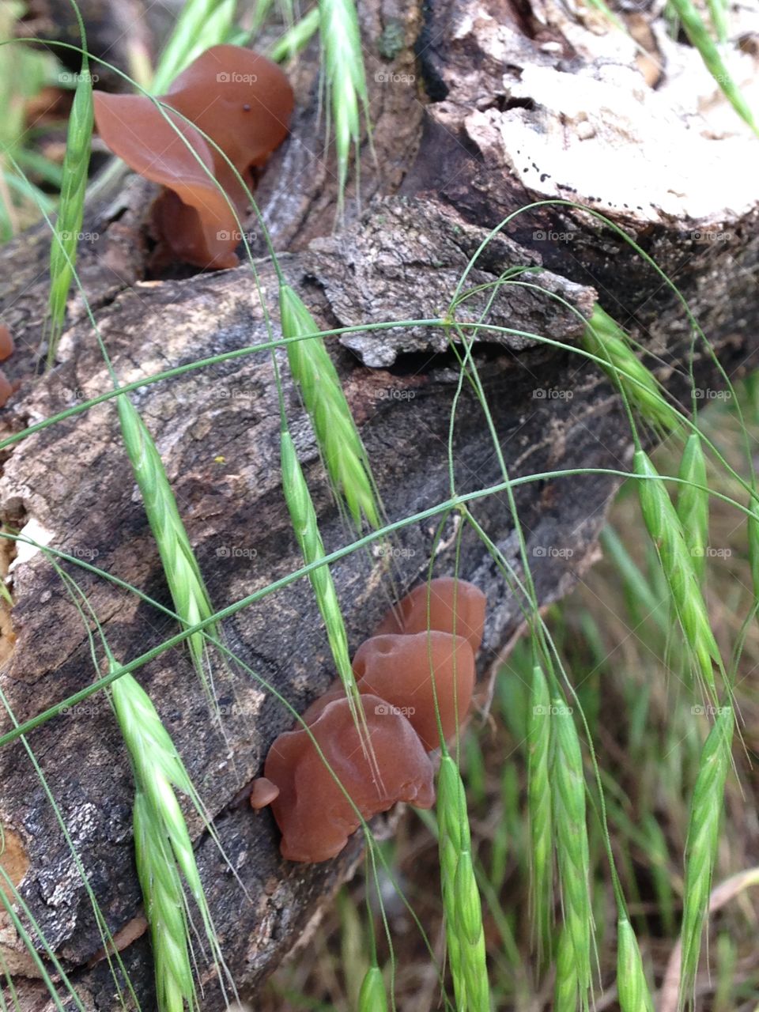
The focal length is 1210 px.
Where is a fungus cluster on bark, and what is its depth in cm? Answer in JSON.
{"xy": [394, 725], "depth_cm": 15.0}
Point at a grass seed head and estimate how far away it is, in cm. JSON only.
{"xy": [572, 841], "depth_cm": 13.8}
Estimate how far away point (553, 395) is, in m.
0.176
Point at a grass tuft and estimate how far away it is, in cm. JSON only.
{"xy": [167, 532], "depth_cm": 14.1}
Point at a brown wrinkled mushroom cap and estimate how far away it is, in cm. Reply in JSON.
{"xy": [220, 115], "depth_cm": 18.1}
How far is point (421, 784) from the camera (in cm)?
15.0
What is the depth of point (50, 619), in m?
0.142
